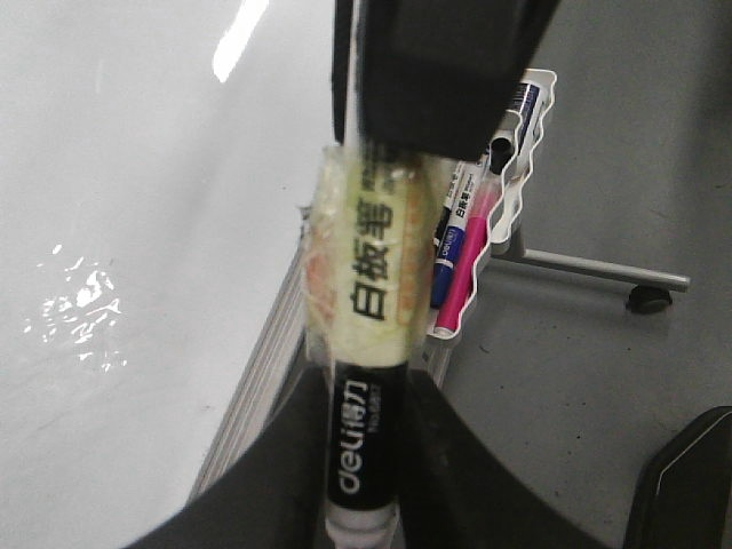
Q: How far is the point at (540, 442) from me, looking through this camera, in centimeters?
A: About 101.5 cm.
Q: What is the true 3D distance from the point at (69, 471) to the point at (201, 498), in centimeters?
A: About 15.8 cm.
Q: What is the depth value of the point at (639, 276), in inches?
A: About 41.2 in.
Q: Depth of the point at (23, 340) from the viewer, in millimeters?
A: About 196 mm.
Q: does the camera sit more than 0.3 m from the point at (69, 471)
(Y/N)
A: N.
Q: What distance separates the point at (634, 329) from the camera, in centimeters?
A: About 105.0 cm.
